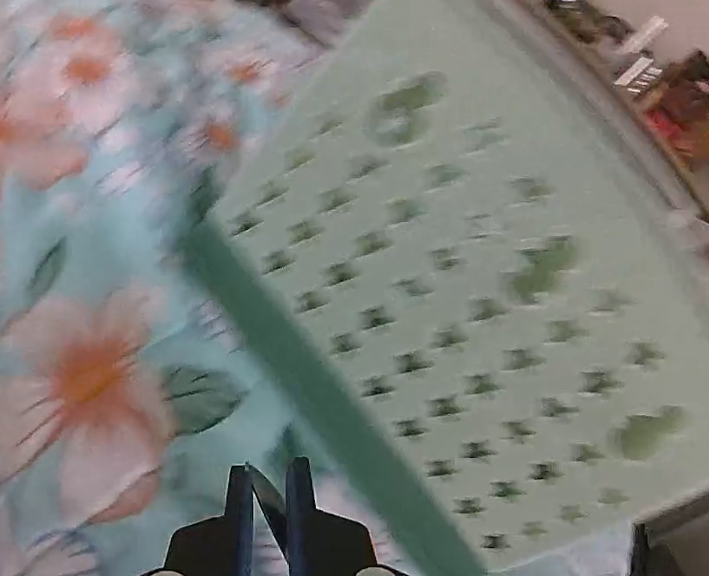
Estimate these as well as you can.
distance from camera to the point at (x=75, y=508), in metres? Estimated at 0.111m.
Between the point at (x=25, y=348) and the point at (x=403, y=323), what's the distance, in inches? Roughly 4.5in in a straight line.
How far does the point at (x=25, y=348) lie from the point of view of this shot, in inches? It's 4.9in away.
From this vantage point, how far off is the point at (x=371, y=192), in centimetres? Approximately 16.3cm.
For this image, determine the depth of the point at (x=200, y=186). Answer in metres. It's about 0.220m away.
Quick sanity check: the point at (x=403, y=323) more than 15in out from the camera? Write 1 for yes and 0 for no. 0
